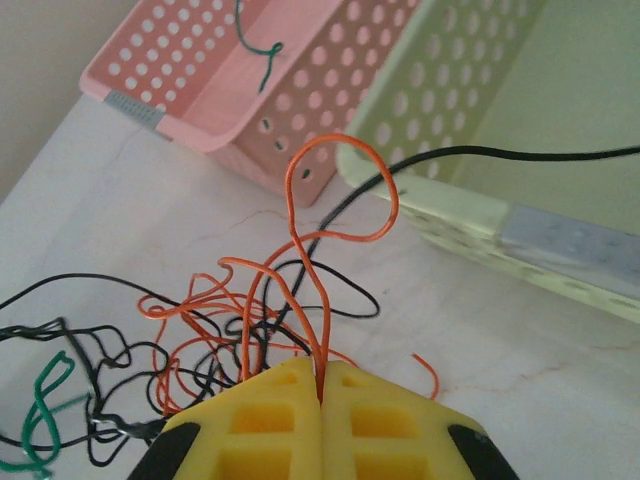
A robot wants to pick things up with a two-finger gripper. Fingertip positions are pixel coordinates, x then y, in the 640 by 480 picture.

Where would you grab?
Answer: [[190, 335], [199, 282]]

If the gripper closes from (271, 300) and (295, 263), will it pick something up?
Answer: Yes

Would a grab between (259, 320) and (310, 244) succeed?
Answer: No

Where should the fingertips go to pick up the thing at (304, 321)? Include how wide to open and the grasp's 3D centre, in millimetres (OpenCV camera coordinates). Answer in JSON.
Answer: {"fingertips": [[272, 302], [296, 262]], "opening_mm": 26, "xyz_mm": [-19, 24, 220]}

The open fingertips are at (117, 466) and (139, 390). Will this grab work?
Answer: Yes

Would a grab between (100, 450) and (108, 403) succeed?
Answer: Yes

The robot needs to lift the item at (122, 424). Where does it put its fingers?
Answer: [[111, 451], [127, 406]]

